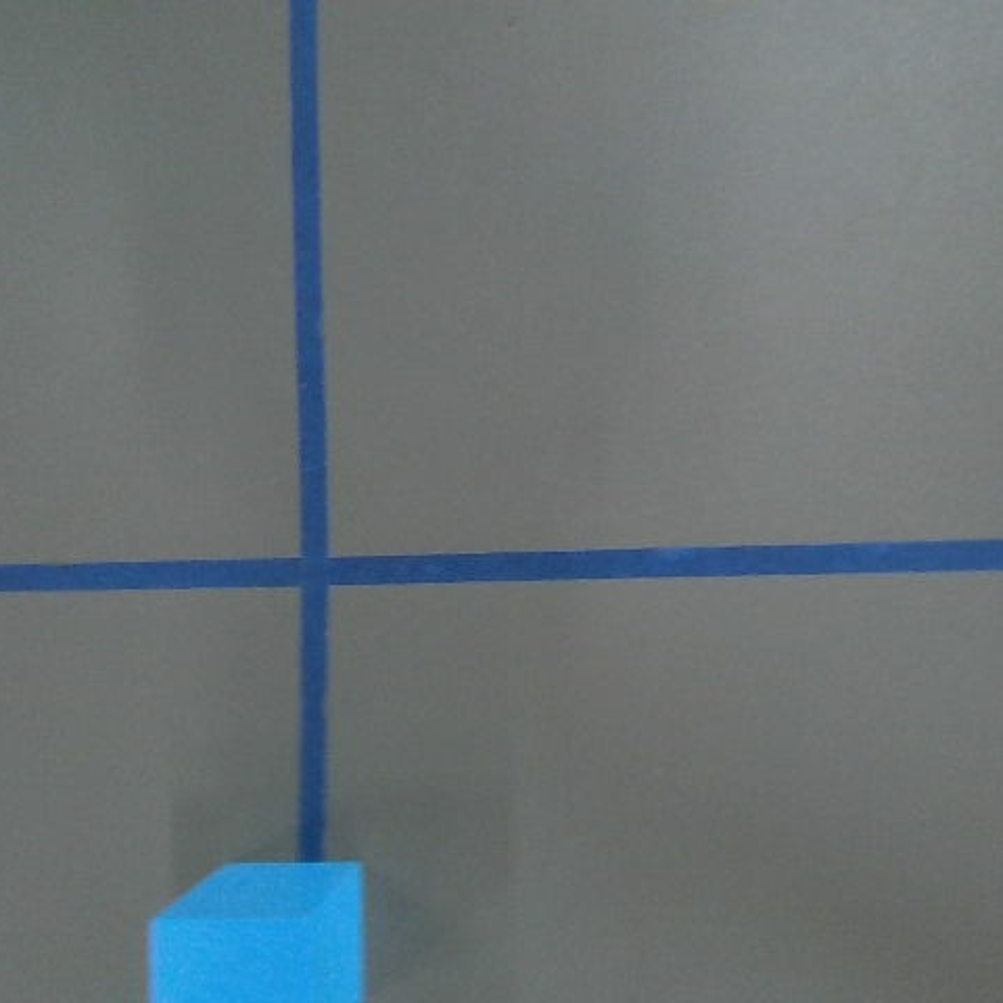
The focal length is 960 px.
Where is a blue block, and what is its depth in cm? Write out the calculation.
Location: (262, 930)
Endpoints: (151, 932), (362, 932)
Size in the image = 362 − 151 = 211 px
Physical size ≈ 6.5 cm
Depth = focal length × physical size / size in the image = 960 × 6.5 / 211 = 29.6 cm
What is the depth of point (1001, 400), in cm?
31.4
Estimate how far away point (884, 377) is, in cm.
31.8
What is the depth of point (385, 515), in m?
0.34
